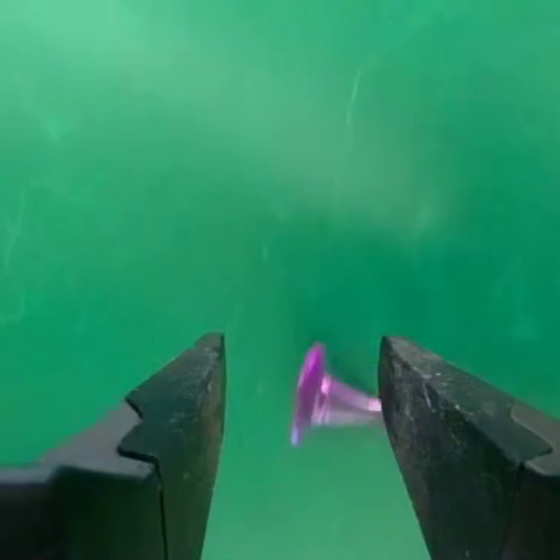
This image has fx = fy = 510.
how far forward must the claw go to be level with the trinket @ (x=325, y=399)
~0.5 in

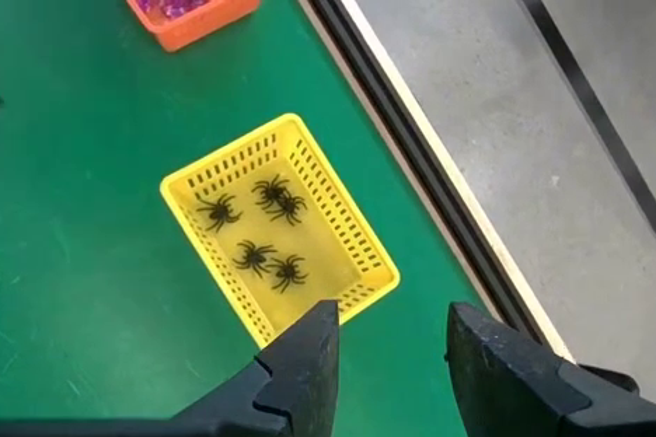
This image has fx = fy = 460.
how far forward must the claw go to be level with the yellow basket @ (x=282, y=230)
~10.5 in

